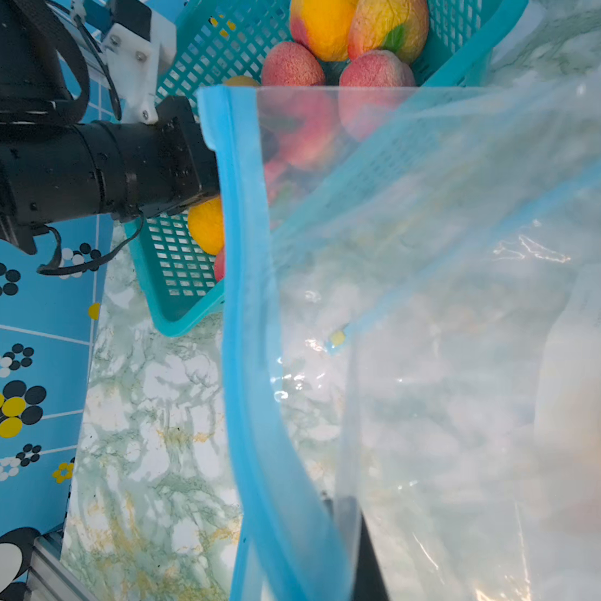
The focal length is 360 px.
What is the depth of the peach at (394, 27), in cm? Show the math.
Actual size ≈ 6.4 cm
Opposite edges: (351, 24), (428, 30)
Apparent size = sqrt((428 - 351)^2 + (30 - 24)^2) = 77 px
Depth = focal length * actual size / apparent size = 360 * 6.4 / 77 = 29.9 cm
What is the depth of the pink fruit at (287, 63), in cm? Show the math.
Actual size ≈ 5.3 cm
Opposite edges: (263, 64), (318, 63)
Apparent size = sqrt((318 - 263)^2 + (64 - 63)^2) = 55 px
Depth = focal length * actual size / apparent size = 360 * 5.3 / 55 = 34.7 cm
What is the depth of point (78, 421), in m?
0.61
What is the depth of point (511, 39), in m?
0.30
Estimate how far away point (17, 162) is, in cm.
20.3
